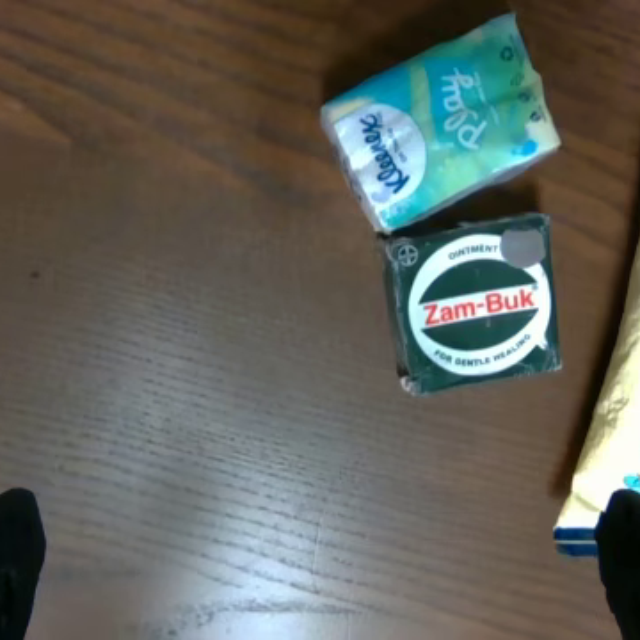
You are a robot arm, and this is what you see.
The longest measurement of the teal tissue pack is around 3 in.
